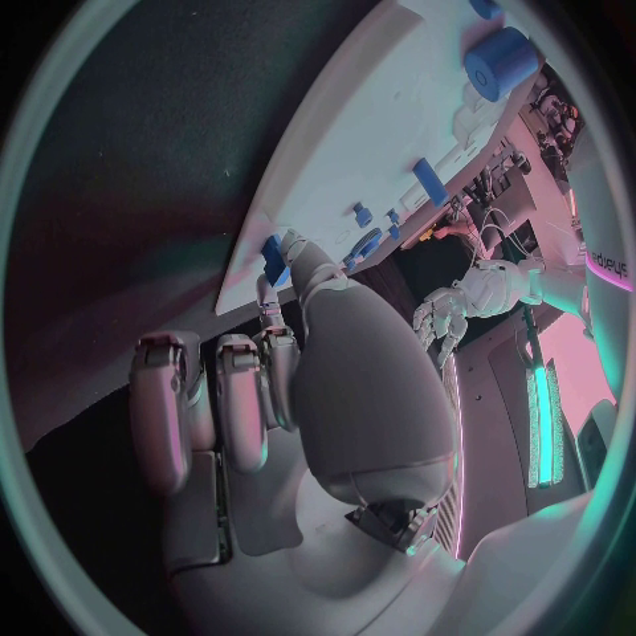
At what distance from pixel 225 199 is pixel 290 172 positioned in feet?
0.117

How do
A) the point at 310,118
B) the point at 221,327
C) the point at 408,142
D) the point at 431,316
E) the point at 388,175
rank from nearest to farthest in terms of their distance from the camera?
the point at 310,118
the point at 408,142
the point at 388,175
the point at 221,327
the point at 431,316

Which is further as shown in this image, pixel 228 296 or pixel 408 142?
pixel 228 296

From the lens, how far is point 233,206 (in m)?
0.086

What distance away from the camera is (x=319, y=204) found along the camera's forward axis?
0.342 feet

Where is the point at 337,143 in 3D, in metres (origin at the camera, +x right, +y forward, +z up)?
(0.011, 0.065, 0.062)

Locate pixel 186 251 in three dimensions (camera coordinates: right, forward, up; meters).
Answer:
(-0.074, 0.087, 0.031)

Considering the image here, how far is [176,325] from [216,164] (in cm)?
12.9

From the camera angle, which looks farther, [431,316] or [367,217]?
[431,316]

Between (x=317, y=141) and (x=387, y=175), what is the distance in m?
0.086

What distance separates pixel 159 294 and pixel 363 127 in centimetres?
14.3

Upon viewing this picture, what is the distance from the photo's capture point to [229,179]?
0.071m

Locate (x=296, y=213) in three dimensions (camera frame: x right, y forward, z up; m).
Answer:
(-0.010, 0.097, 0.048)

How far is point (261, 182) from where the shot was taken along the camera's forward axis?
0.082 m

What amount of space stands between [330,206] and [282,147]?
0.170ft

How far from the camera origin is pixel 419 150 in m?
0.104

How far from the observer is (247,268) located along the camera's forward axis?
13.8 centimetres

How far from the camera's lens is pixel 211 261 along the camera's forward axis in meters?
0.110

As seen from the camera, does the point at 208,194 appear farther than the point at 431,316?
No

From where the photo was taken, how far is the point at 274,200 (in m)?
0.083

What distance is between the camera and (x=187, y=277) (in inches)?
4.11

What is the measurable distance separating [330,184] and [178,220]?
3.23 inches

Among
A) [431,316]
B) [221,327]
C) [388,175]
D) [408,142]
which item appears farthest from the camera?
[431,316]
